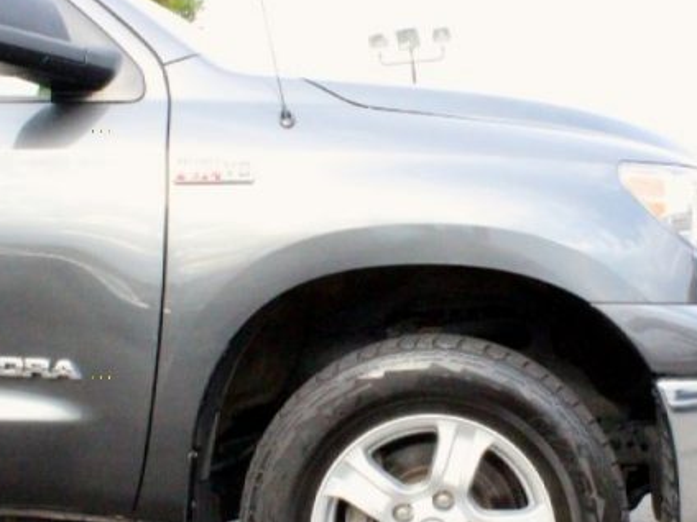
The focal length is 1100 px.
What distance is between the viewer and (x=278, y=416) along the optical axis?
8.05 feet

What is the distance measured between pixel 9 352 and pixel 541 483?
3.96 feet

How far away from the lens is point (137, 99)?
8.41ft

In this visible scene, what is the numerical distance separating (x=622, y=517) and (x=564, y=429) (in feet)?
0.76

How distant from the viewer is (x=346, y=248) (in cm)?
240

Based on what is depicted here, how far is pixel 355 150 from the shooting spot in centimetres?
246

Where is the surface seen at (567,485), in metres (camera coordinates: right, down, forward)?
(0.47, 0.48, 2.32)

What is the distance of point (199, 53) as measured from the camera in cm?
267

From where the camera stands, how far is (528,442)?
2.34 m

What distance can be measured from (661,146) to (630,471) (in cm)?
87

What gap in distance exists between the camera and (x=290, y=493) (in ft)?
7.81

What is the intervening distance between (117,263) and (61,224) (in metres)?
0.15

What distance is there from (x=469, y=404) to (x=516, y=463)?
171 mm

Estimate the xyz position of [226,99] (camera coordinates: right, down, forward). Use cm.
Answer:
(-28, -37, 255)

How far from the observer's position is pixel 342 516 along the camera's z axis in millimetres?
2531

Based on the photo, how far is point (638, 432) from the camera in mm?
2734

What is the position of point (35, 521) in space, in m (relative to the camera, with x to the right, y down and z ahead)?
(-0.74, 0.61, 2.62)

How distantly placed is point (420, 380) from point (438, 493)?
263mm
